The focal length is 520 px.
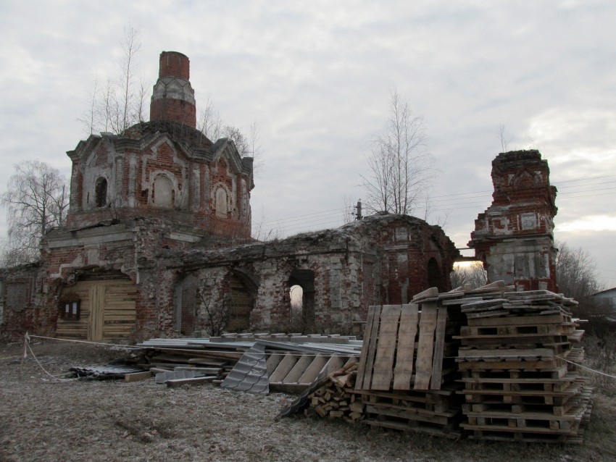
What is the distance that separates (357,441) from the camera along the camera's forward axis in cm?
564

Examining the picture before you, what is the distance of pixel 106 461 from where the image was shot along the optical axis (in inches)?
196

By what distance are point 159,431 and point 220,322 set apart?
32.7ft

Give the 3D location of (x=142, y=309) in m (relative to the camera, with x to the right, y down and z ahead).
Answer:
(-5.31, 2.52, 16.70)

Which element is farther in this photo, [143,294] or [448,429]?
[143,294]

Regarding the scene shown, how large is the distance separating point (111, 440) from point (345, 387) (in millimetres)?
2671

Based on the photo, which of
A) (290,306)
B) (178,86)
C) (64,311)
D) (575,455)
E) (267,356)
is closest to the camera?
(575,455)

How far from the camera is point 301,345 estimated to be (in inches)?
353

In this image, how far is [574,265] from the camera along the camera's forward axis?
41.3m

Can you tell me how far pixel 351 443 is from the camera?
559cm

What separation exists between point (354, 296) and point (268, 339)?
15.5 feet

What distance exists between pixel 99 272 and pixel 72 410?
12.0 metres

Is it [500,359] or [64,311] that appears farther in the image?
[64,311]

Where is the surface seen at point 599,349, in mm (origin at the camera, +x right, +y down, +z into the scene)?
(6733, 2735, 12016)

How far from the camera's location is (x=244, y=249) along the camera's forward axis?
51.4 feet

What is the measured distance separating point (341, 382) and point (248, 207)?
1675 centimetres

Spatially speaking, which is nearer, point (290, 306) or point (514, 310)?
point (514, 310)

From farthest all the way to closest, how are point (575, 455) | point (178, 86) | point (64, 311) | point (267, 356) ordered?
point (178, 86)
point (64, 311)
point (267, 356)
point (575, 455)

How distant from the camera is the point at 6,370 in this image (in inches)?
474

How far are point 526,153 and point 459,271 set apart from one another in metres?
30.3

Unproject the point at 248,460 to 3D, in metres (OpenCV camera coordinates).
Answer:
(-0.58, 2.24, 5.07)

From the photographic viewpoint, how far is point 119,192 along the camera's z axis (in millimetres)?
18594

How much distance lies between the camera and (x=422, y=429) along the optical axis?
5.64 meters
